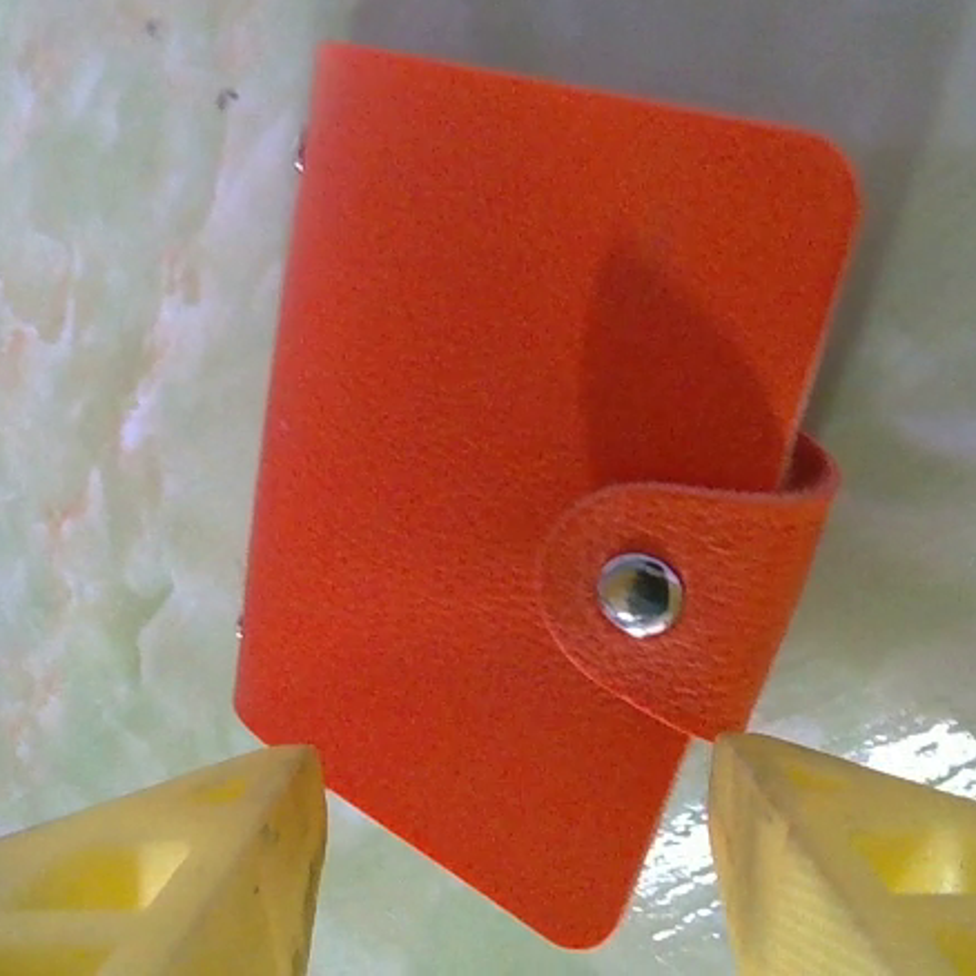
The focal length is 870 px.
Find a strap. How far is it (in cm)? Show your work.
Location: (696, 598)
Endpoints: (568, 510), (794, 605)
Size in pixels = √((794 − 568)² + (605 − 510)²) = 245 px
True size ≈ 2.7 cm
Distance = focal length × true size ÷ size in pixels = 870 × 2.7 ÷ 245 = 9.6 cm
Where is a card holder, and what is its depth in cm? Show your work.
Location: (495, 397)
Endpoints: (487, 893), (601, 95)
Size in pixels = √((601 − 487)² + (893 − 95)²) = 806 px
True size ≈ 10.1 cm
Distance = focal length × true size ÷ size in pixels = 870 × 10.1 ÷ 806 = 10.9 cm
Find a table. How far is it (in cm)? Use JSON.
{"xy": [27, 353], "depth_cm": 17.2}
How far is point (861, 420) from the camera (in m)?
0.101
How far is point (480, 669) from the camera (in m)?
0.111
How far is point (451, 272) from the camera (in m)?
0.103
